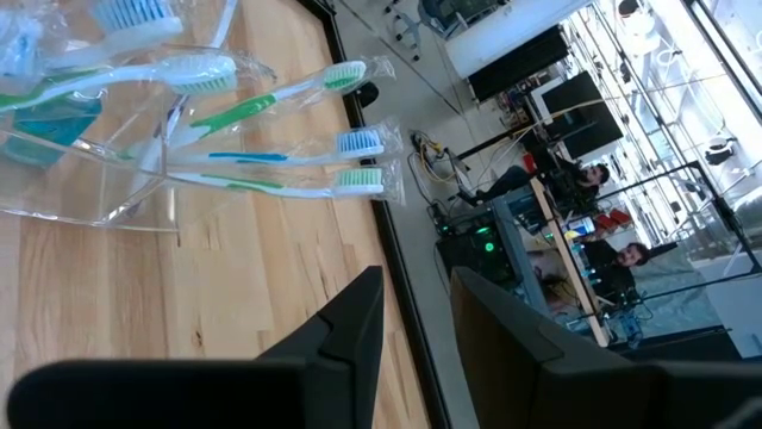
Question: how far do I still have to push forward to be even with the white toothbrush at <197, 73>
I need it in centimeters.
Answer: ~6.9 cm

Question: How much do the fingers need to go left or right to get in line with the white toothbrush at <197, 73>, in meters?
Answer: 0.085 m to the left

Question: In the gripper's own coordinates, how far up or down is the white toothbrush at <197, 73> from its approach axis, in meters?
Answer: 0.055 m up

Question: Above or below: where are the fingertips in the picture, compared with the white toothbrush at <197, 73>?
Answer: below

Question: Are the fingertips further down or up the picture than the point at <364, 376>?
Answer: up

